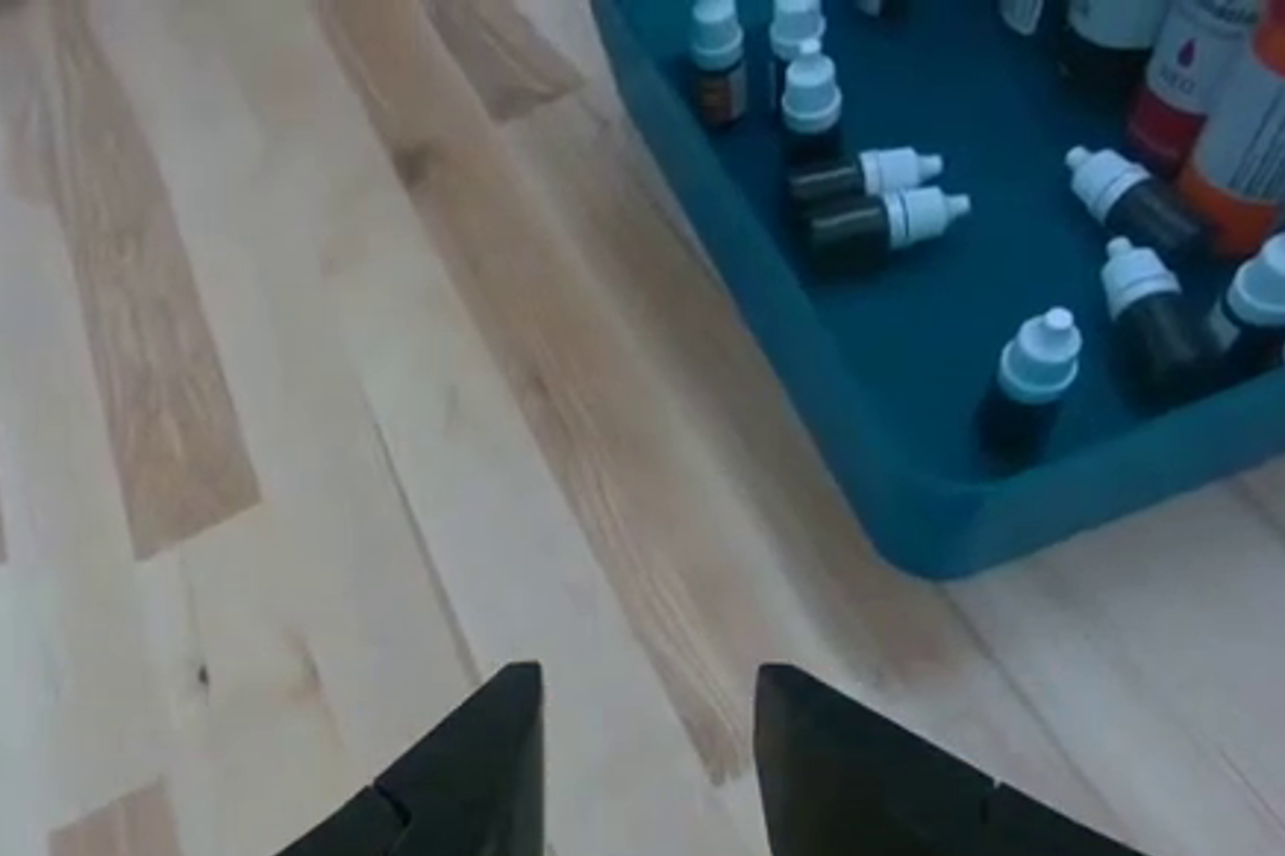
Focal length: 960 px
Which way, left or right in the image, would the white bottle cap located at (x=1042, y=351) be shoved if the small white-capped bottle located at (x=1271, y=295) were pushed straight into it?
left
To push the white bottle cap located at (x=1042, y=351) toward the small white-capped bottle located at (x=1271, y=295), should I put my hand on the left or right side of the white bottle cap located at (x=1042, y=351), as seen from the camera?
left
